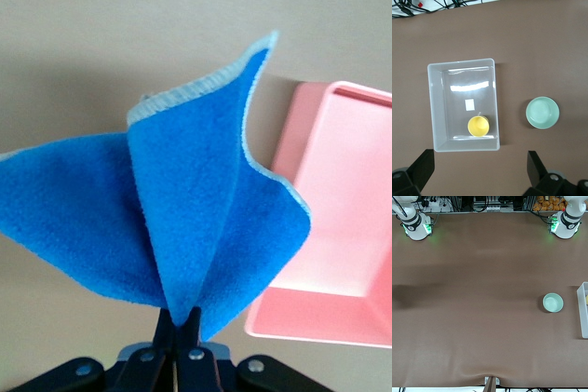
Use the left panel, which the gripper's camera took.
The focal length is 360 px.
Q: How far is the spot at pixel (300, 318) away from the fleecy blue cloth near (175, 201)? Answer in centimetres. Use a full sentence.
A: The real-world distance between the spot at pixel (300, 318) and the fleecy blue cloth near (175, 201) is approximately 43.1 centimetres.
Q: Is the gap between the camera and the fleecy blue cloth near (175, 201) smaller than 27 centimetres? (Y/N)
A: Y
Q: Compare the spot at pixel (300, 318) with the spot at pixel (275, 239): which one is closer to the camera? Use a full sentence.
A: Comparing the spot at pixel (300, 318) and the spot at pixel (275, 239), the smaller distance from the camera belongs to the spot at pixel (275, 239).
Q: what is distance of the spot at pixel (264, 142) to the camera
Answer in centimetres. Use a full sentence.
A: In camera coordinates, the spot at pixel (264, 142) has a depth of 46.5 centimetres.
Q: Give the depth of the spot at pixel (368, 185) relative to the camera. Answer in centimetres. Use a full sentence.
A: The spot at pixel (368, 185) lies at roughly 50.3 centimetres from the camera.
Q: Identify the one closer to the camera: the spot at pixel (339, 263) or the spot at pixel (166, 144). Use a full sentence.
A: Comparing the spot at pixel (339, 263) and the spot at pixel (166, 144), the smaller distance from the camera belongs to the spot at pixel (166, 144).
